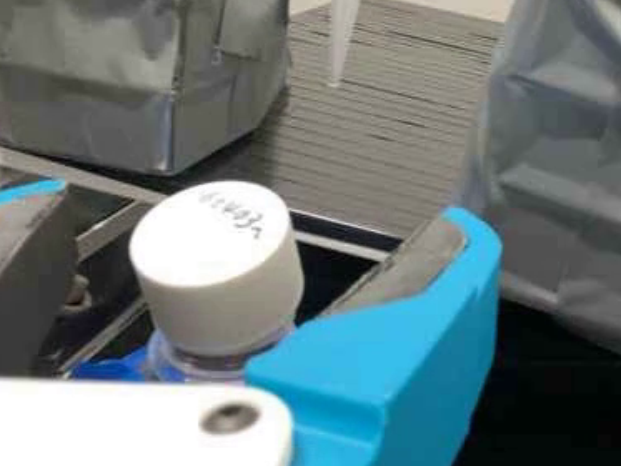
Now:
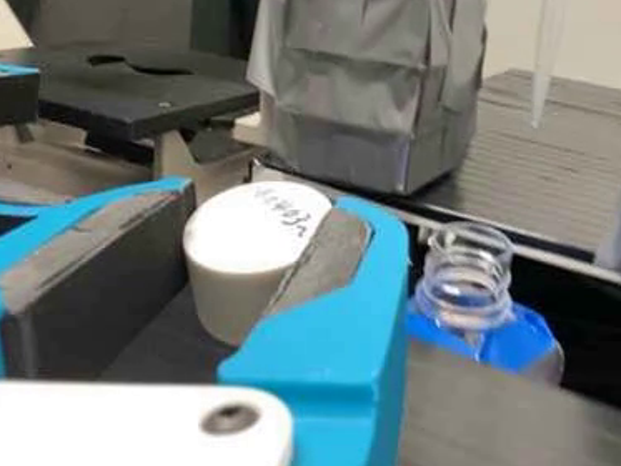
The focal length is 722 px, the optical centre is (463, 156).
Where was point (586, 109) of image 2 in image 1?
[441, 43]
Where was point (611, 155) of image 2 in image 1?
[465, 103]
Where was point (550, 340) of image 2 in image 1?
hidden
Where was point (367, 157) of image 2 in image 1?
[111, 124]
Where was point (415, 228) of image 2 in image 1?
hidden
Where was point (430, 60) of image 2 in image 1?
out of view
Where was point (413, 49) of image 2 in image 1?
out of view
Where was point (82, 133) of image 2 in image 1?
out of view
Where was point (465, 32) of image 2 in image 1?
out of view
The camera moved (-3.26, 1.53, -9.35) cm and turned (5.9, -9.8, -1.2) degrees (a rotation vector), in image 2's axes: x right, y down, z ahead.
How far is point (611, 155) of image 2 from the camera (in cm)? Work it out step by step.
In image 1: (465, 103)
Lens distortion: small
Without the rotation = (465, 103) rotated by (-5.9, 9.8, 1.2) degrees = (590, 179)
Parallax in y = 179 - 155 = 24 px
Pixels from centre = 179 - 156 = 23 px
Depth = (focal length * move down - pixels from centre * move ahead) / parallax = (722 * 1.53 - 23 * (-9.35)) / 24 = (1104.66 - (-215.05)) / 24 = 1319.71 / 24 = 55.0 cm
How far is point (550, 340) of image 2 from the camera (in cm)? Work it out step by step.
In image 1: hidden, so can't triangulate
Depth by eye ≈ 31.1 cm
